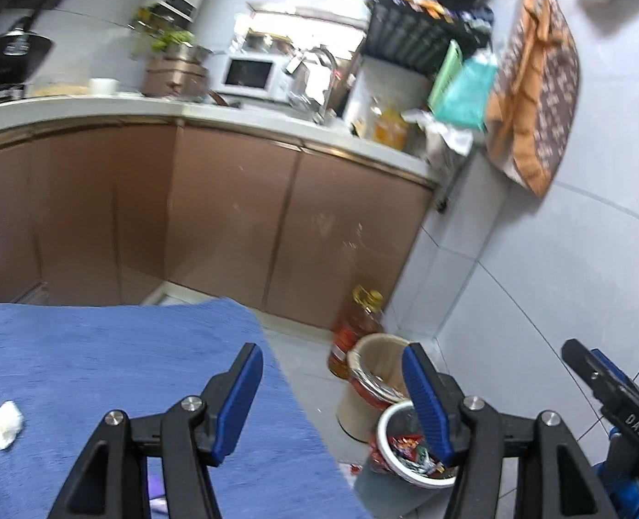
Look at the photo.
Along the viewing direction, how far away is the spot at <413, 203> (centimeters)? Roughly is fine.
87 centimeters

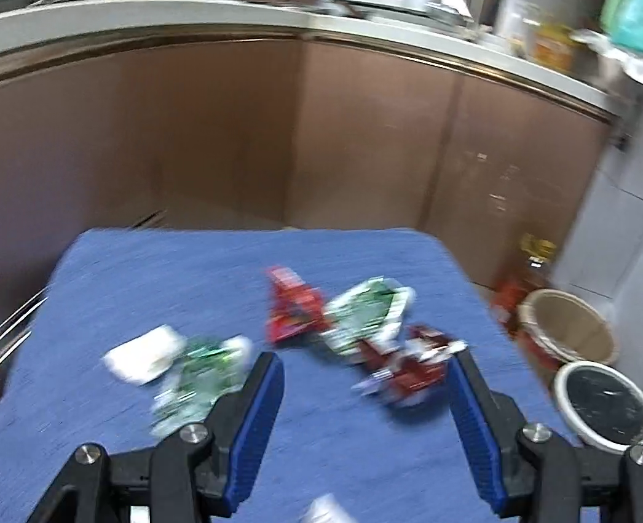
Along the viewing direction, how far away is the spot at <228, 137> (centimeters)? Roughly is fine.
81 centimeters

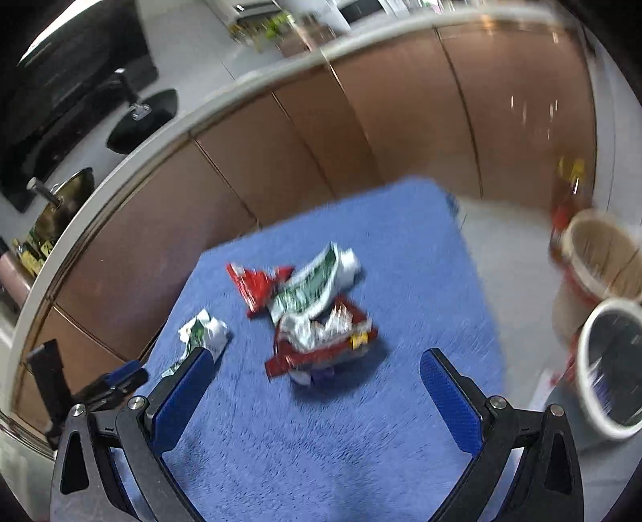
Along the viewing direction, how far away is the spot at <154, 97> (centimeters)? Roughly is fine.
49 centimeters

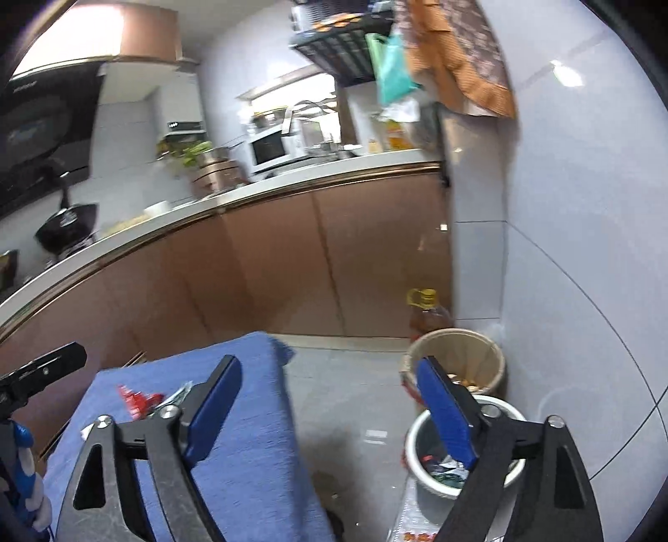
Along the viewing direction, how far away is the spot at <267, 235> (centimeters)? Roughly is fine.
102 centimeters

